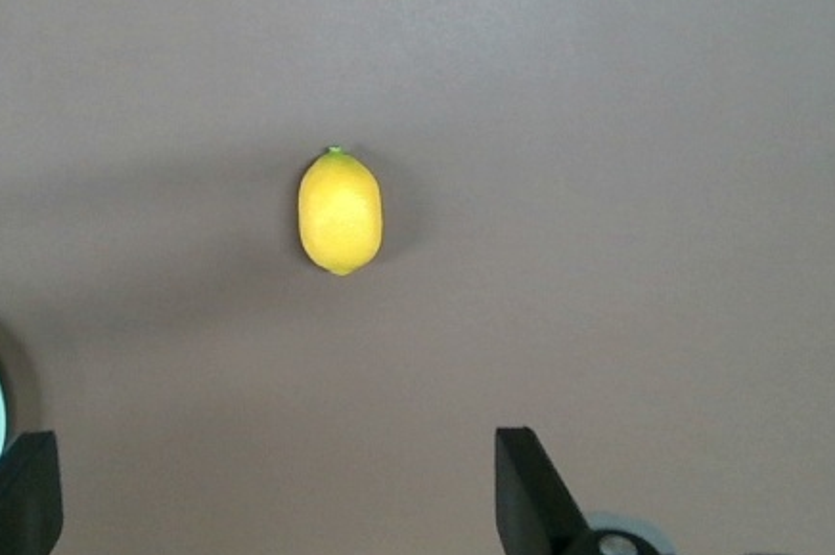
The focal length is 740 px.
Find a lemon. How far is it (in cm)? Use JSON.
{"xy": [338, 194], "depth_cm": 51.3}
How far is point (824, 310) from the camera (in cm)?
57.3
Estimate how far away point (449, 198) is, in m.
0.569
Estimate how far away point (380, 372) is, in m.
0.591
